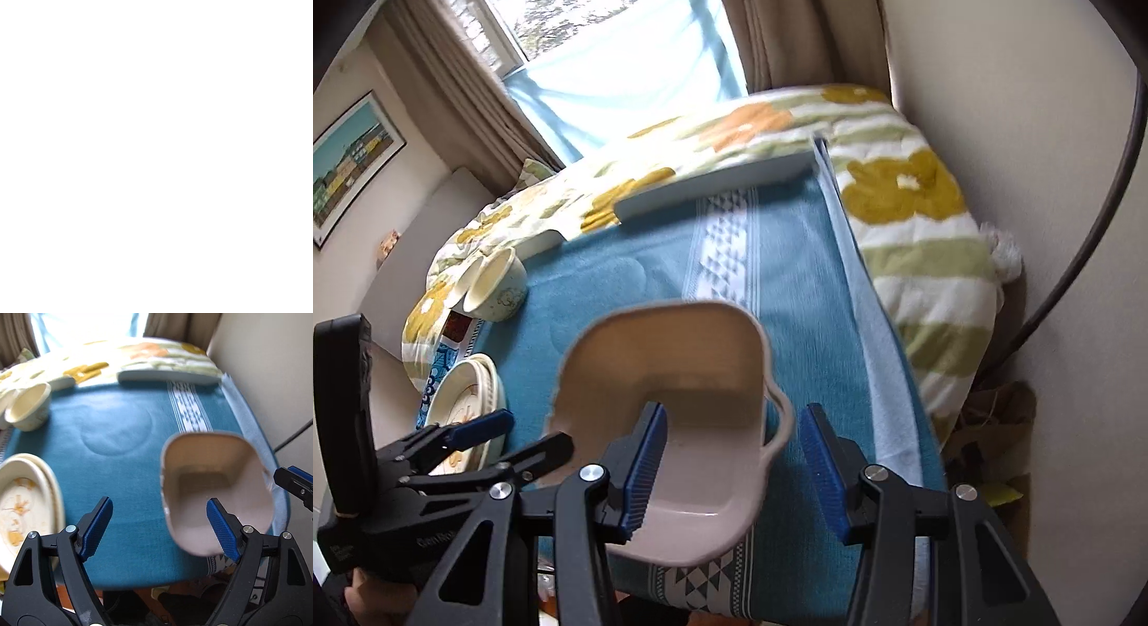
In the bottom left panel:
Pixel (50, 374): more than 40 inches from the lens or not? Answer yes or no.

No

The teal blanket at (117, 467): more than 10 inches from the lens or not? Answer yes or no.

No

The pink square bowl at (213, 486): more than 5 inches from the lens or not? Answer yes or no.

Yes

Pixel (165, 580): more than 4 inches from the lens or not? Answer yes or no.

Yes

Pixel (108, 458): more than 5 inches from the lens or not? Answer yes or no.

Yes

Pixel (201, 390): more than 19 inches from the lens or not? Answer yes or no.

No

